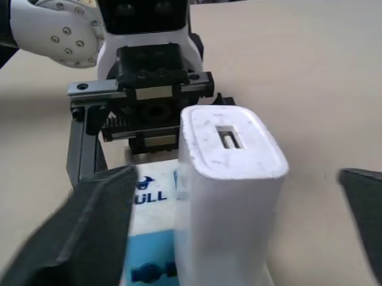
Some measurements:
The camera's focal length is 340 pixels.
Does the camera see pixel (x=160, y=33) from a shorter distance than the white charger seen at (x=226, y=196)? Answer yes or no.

No.

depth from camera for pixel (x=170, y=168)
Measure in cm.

The camera is 15.1 cm from pixel (x=170, y=168).

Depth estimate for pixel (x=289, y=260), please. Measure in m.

Pixel (x=289, y=260) sits about 0.151 m away.

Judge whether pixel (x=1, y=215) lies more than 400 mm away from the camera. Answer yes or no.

No.

